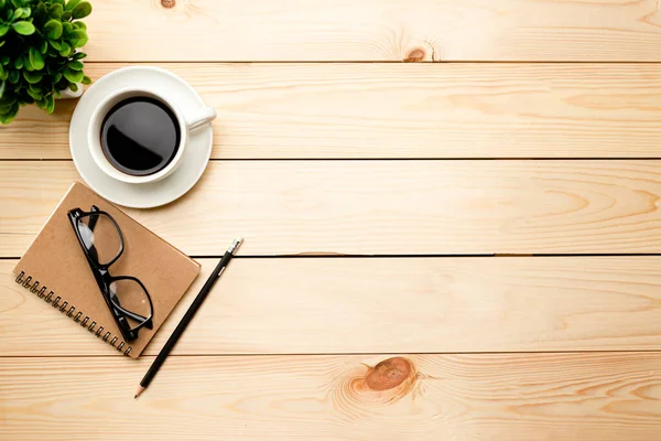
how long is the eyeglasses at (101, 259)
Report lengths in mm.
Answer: 139 mm
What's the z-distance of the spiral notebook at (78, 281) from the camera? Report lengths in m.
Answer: 0.86 m
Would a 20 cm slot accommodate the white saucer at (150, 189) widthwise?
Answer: Yes
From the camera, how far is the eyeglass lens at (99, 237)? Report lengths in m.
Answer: 0.86 m
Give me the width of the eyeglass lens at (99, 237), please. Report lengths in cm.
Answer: 5 cm
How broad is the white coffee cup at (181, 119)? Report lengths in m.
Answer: 0.09 m
